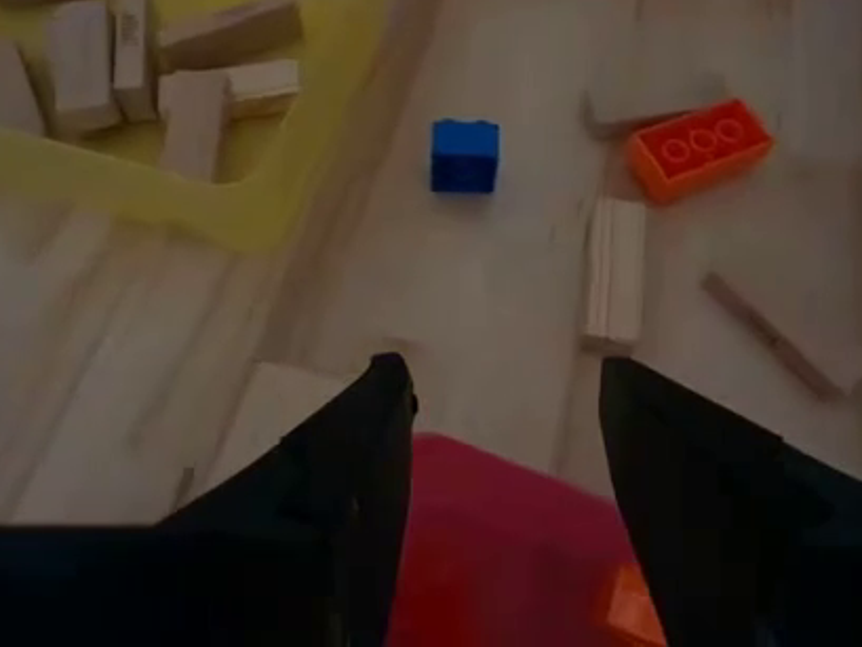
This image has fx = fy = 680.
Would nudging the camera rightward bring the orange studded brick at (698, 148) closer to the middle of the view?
yes
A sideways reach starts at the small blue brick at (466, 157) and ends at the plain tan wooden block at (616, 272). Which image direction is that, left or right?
right
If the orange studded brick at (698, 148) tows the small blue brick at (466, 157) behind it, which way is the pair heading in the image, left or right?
right
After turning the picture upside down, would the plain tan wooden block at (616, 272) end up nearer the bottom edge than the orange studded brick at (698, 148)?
no
